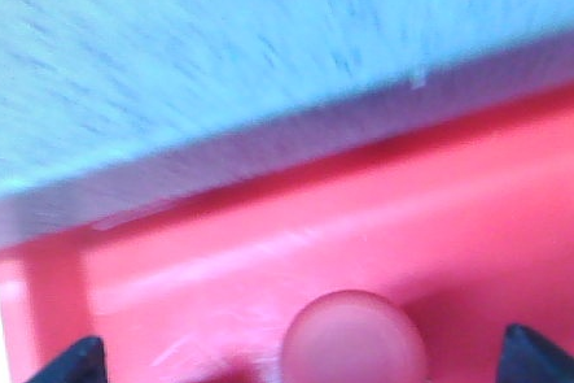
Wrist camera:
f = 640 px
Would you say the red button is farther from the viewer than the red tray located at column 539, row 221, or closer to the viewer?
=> Closer
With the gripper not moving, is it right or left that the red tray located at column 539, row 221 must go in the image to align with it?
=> Left
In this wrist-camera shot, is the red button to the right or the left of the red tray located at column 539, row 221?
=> Left
